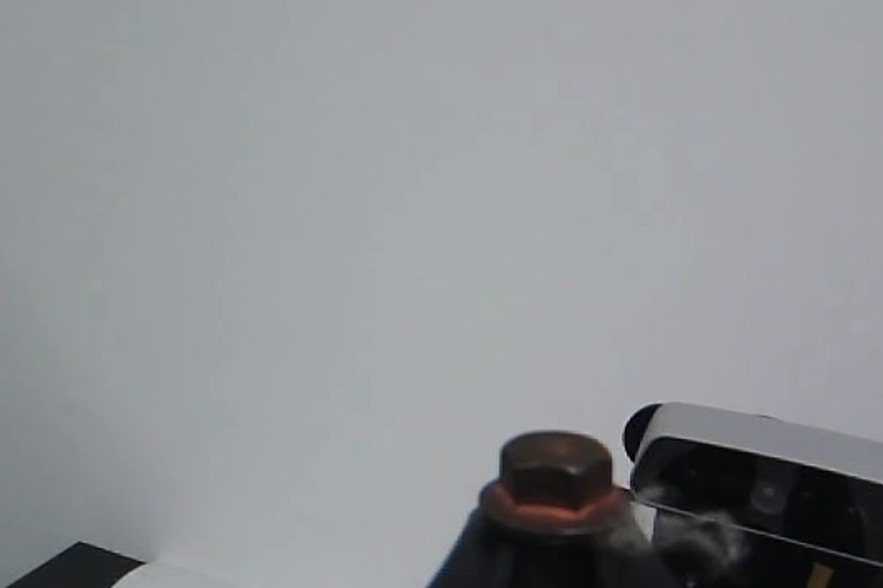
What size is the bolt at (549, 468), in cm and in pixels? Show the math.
True size ~ 1.5 cm
Edges: (499, 465), (613, 472)
Apparent size = sqrt((613 - 499)**2 + (472 - 465)**2) = 114 px
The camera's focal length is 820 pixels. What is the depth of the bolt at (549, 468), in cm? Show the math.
Distance from the camera = focal length * true size / apparent size = 820 * 1.5 / 114 = 10.8 cm
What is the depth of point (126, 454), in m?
0.727
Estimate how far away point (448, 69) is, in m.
0.560
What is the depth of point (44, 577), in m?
0.719
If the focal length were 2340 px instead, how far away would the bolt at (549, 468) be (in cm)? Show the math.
Distance from the camera = focal length * true size / apparent size = 2340 * 1.5 / 114 = 30.8 cm
